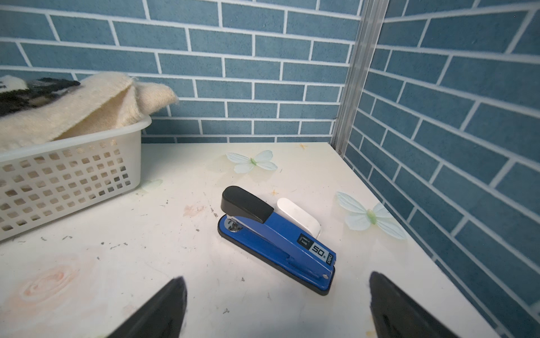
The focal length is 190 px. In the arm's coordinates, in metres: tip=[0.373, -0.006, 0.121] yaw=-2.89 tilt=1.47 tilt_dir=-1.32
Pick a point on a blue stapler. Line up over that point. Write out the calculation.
Blue stapler: pixel (277, 236)
Going straight down, the gripper lands: below the image
Gap right in the image ≈ 0.010 m
Gap up in the image ≈ 0.083 m
Image right, in the arm's axes = (cos(yaw), sin(yaw)) = (cos(-2.89), sin(-2.89)) = (-0.969, -0.249)
Image up, in the arm's axes = (-sin(yaw), cos(yaw)) = (0.249, -0.969)
Move = gap right × image right + gap up × image up = 0.010 × (-0.969, -0.249) + 0.083 × (0.249, -0.969) = (0.011, -0.083) m
Target = tip + move = (0.373, -0.006) + (0.011, -0.083) = (0.384, -0.089) m
Distance to move = √(0.011² + (-0.083)²) = 0.084 m
Lined up before moving (within 0.02 m)? 0.084 ≥ 0.02, so no
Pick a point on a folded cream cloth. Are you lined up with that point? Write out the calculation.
Folded cream cloth: pixel (87, 99)
Going straight down, the gripper lands: below the image
Gap right in the image ≈ -0.236 m
Gap up in the image ≈ 0.191 m
Image right, in the arm's axes = (cos(yaw), sin(yaw)) = (cos(-2.89), sin(-2.89)) = (-0.969, -0.249)
Image up, in the arm's axes = (-sin(yaw), cos(yaw)) = (0.249, -0.969)
Move = gap right × image right + gap up × image up = -0.236 × (-0.969, -0.249) + 0.191 × (0.249, -0.969) = (0.276, -0.126) m
Target = tip + move = (0.373, -0.006) + (0.276, -0.126) = (0.649, -0.132) m
Distance to move = √(0.276² + (-0.126)²) = 0.303 m
Lined up (within 0.02 m)? 0.303 ≥ 0.02, so no
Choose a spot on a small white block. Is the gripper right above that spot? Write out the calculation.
Small white block: pixel (297, 217)
Going straight down, the gripper lands: below the image
Gap right in the image ≈ 0.035 m
Gap up in the image ≈ 0.118 m
Image right, in the arm's axes = (cos(yaw), sin(yaw)) = (cos(-2.89), sin(-2.89)) = (-0.969, -0.249)
Image up, in the arm's axes = (-sin(yaw), cos(yaw)) = (0.249, -0.969)
Move = gap right × image right + gap up × image up = 0.035 × (-0.969, -0.249) + 0.118 × (0.249, -0.969) = (-0.005, -0.123) m
Target = tip + move = (0.373, -0.006) + (-0.005, -0.123) = (0.368, -0.129) m
Distance to move = √((-0.005)² + (-0.123)²) = 0.123 m
Lined up (within 0.02 m)? 0.123 ≥ 0.02, so no
